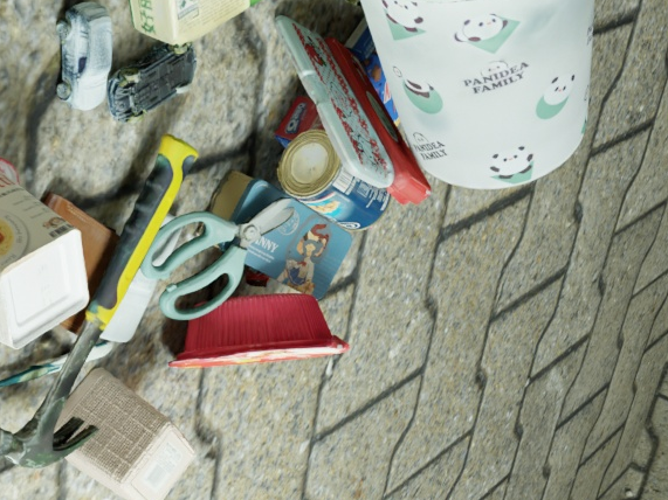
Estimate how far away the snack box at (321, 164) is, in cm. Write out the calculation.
Edge pixels: (281, 122), (369, 226)
Actual size parallel to the image plane ~ 15.5 cm
Size in the image = sqrt((369 - 281)**2 + (226 - 122)**2) = 136 px
Focal length ~ 1070 px
Depth = focal length * actual size / size in the image = 1070 * 15.5 / 136 = 121.9 cm
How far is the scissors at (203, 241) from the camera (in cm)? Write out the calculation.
Edge pixels: (279, 200), (185, 321)
Actual size parallel to the image plane ~ 15.2 cm
Size in the image = sqrt((279 - 185)**2 + (321 - 200)**2) = 153 px
Depth = focal length * actual size / size in the image = 1070 * 15.2 / 153 = 106.3 cm
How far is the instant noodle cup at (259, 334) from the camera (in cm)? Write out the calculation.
Edge pixels: (170, 362), (348, 348)
Actual size parallel to the image plane ~ 18.9 cm
Size in the image = sqrt((348 - 170)**2 + (362 - 348)**2) = 179 px
Depth = focal length * actual size / size in the image = 1070 * 18.9 / 179 = 113.0 cm
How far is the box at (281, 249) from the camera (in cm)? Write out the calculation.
Edge pixels: (209, 202), (334, 277)
Actual size parallel to the image plane ~ 15.4 cm
Size in the image = sqrt((334 - 209)**2 + (277 - 202)**2) = 146 px
Depth = focal length * actual size / size in the image = 1070 * 15.4 / 146 = 112.9 cm
